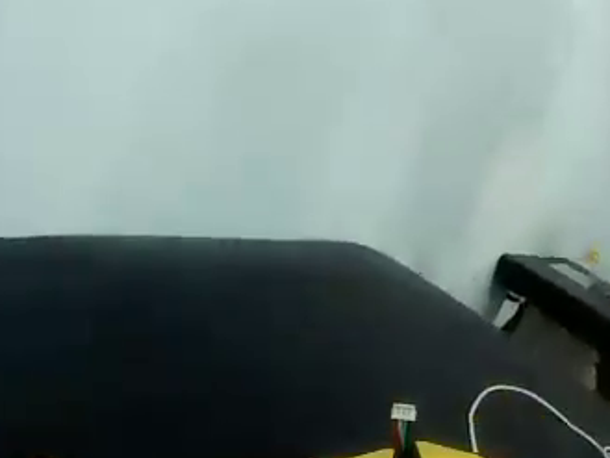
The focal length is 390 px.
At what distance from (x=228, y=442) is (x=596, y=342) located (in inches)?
43.24

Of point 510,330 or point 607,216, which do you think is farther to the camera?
point 607,216

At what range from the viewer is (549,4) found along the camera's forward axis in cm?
60.6

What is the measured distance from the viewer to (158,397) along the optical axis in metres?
0.202

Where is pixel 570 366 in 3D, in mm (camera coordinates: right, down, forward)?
(752, 392, 892)

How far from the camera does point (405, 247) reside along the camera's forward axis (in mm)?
708

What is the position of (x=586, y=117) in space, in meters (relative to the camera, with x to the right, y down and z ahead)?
(0.852, -0.383, 0.967)

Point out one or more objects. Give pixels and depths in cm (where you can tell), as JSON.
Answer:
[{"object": "thin dark wire", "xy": [403, 449]}, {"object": "black table", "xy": [75, 368], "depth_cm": 19.7}]

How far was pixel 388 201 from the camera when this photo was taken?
2.035 feet

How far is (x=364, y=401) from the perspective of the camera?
0.256m

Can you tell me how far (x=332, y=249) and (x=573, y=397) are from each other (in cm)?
36.4

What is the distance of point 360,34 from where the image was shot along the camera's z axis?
432 millimetres

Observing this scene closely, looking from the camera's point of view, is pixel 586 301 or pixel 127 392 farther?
pixel 586 301

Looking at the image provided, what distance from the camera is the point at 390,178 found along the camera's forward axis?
0.597m

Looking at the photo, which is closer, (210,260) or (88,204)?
(88,204)

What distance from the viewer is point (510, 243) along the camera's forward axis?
1.032 m

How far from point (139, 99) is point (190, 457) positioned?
29.2cm

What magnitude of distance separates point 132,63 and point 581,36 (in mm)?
1002
